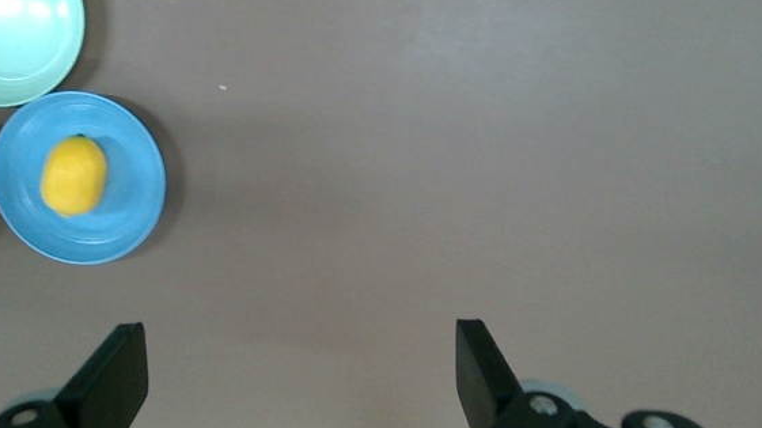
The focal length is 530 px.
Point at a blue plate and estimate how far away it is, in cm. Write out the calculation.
Pixel: (102, 235)
Edge pixels: (78, 91), (78, 262)
Size in the image = 262 - 91 = 171 px
Actual size: about 19.5 cm
Distance from the camera = focal length * actual size / size in the image = 530 * 19.5 / 171 = 60.4 cm
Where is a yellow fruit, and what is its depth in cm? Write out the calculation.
Pixel: (75, 170)
Edge pixels: (62, 214), (87, 138)
Size in the image = sqrt((87 - 62)^2 + (214 - 138)^2) = 80 px
Actual size: about 8.4 cm
Distance from the camera = focal length * actual size / size in the image = 530 * 8.4 / 80 = 55.6 cm
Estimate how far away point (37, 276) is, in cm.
62.6
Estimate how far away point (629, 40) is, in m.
0.565
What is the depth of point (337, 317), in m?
0.620
